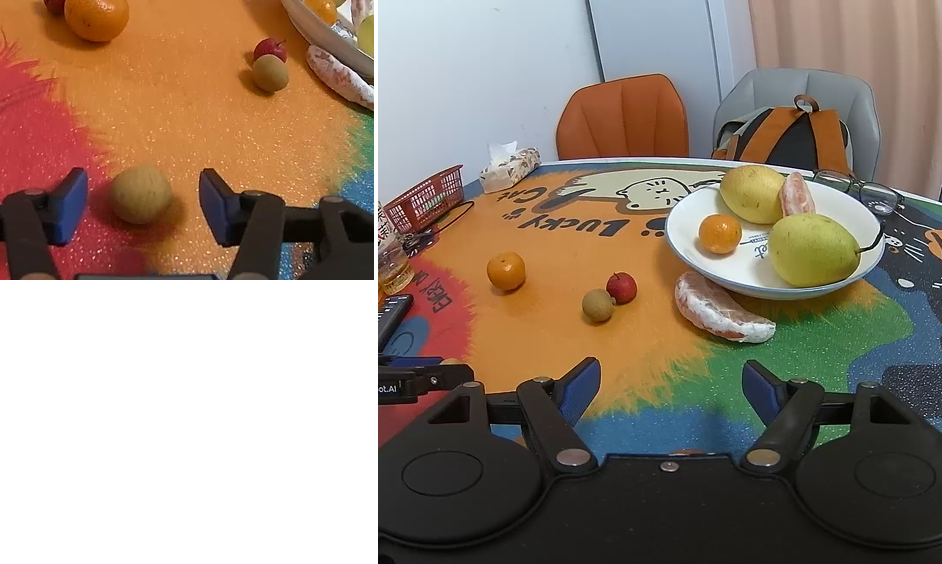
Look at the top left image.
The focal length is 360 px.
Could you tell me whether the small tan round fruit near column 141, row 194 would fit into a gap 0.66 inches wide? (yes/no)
no
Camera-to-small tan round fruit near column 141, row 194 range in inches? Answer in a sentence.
That's 6.0 inches.
